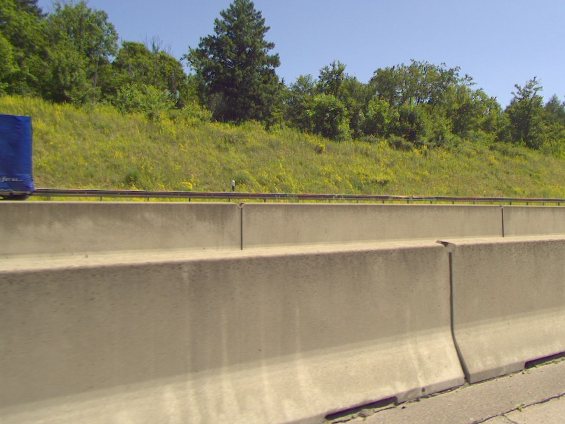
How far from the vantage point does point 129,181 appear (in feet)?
85.9

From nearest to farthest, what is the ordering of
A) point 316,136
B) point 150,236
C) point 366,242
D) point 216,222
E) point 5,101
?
point 150,236 → point 216,222 → point 366,242 → point 5,101 → point 316,136

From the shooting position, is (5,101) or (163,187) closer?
(163,187)

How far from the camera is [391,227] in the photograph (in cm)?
881

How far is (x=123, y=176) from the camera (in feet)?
87.1

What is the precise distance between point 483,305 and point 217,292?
7.65 ft

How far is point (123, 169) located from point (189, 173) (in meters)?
3.41

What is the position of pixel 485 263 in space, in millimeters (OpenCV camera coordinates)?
(1681, 409, 4015)

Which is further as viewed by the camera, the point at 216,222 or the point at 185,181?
the point at 185,181

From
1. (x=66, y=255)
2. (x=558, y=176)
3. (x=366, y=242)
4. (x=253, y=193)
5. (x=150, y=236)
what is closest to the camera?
(x=66, y=255)

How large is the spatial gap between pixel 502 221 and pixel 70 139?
12420 mm

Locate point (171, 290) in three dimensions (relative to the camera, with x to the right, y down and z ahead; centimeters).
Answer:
(-60, 41, 273)

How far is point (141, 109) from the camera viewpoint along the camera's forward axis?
34.5 m

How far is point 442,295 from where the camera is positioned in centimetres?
376

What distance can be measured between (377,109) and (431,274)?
44.6 meters

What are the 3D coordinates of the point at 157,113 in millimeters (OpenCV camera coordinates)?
(-8404, -6379, 33211)

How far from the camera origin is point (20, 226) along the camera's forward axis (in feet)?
19.6

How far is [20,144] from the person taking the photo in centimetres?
1456

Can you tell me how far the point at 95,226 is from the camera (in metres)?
6.37

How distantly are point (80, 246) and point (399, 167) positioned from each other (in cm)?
3565

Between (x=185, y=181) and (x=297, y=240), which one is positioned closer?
(x=297, y=240)

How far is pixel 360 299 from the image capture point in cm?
340

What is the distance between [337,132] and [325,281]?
40.1 metres
